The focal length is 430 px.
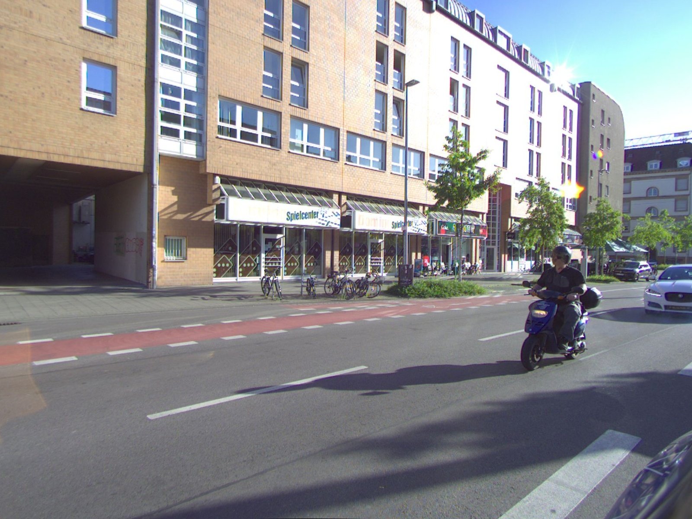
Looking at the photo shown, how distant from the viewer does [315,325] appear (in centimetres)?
954

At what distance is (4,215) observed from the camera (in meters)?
25.6

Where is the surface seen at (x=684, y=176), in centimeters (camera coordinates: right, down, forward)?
(5305, -1259, 7188)

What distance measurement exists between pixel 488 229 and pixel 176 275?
24.0 metres

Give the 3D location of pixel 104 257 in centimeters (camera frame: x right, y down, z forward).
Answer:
(-1201, -6, 2051)

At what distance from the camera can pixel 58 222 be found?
27.6 m

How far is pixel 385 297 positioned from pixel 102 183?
568 inches

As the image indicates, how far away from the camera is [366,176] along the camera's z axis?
80.8 feet

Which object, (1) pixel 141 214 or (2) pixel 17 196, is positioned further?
(2) pixel 17 196

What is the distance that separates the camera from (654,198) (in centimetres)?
7396

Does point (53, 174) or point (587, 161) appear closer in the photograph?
point (53, 174)

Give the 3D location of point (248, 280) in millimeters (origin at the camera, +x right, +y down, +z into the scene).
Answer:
(-4617, 944, 20069)

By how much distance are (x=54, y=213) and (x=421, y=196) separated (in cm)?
2443

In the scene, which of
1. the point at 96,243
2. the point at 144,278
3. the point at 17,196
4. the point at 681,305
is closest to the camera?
the point at 681,305

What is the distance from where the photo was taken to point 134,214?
1727cm

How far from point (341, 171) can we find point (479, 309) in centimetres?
1246

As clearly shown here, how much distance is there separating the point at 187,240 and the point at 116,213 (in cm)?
428

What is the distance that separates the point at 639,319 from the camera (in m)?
11.3

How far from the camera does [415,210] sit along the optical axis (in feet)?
91.3

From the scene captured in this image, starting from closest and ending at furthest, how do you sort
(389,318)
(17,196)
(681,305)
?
(389,318) < (681,305) < (17,196)

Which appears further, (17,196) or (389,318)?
(17,196)

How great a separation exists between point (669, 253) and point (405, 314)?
208ft

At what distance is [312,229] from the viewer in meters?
23.2
